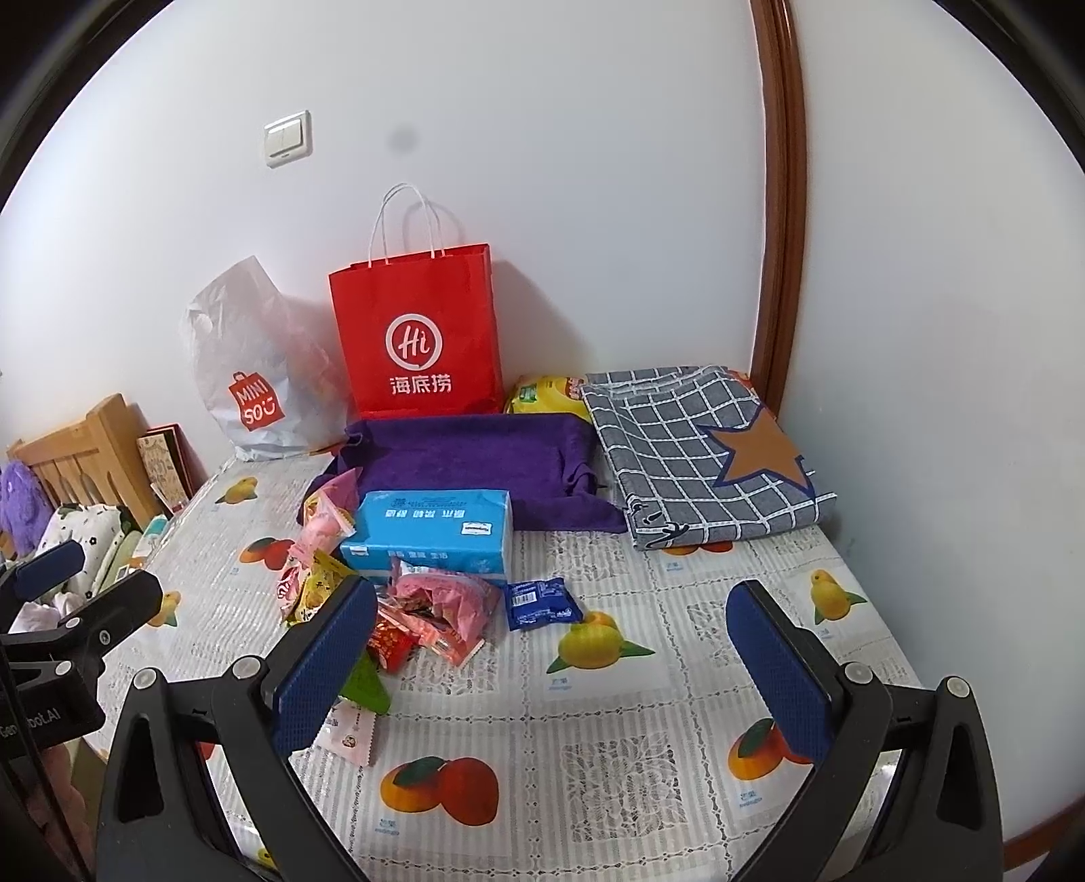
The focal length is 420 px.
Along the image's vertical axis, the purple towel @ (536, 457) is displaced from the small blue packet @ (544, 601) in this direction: up.
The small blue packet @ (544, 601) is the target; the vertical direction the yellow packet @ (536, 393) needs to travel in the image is down.
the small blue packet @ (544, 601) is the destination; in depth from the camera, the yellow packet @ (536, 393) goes closer
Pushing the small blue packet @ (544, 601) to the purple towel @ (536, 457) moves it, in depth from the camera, farther
